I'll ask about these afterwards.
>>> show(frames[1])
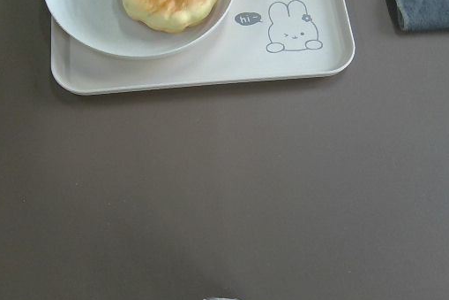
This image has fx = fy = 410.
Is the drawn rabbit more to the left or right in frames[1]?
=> right
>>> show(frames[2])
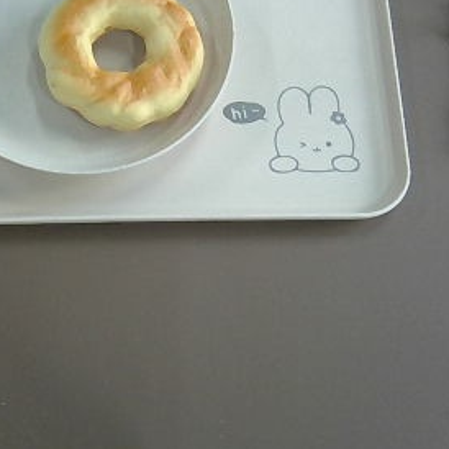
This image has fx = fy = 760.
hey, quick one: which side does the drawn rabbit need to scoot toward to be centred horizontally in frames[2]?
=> left
